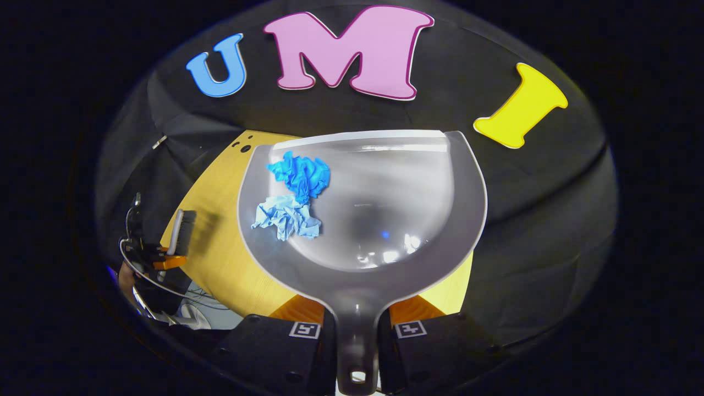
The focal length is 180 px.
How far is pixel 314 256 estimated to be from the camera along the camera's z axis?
0.140m

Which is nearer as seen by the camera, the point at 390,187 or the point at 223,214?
the point at 390,187

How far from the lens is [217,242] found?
0.899ft

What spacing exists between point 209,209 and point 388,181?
41.0 centimetres

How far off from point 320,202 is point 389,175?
0.224 feet

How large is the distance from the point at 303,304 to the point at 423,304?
73 millimetres

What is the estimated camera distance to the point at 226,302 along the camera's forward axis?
207mm

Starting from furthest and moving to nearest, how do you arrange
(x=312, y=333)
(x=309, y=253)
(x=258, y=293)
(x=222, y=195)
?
(x=222, y=195), (x=258, y=293), (x=309, y=253), (x=312, y=333)

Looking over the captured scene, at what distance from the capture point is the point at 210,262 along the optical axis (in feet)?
0.809

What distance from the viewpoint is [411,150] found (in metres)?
0.152

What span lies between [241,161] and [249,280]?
0.353 meters

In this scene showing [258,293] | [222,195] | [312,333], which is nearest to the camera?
[312,333]

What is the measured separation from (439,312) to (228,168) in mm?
538

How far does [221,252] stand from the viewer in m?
0.262

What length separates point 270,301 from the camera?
222 mm

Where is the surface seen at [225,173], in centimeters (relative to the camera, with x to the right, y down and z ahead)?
(-34.9, -9.0, 38.2)

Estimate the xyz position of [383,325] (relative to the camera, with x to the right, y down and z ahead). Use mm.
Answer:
(15, 71, 68)

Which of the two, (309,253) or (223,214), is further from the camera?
(223,214)

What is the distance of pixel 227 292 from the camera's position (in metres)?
0.218

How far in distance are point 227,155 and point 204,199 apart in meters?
0.183

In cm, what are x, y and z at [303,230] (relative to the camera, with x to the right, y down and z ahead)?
(-4.3, 2.7, 14.7)

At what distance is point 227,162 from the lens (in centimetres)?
40.5
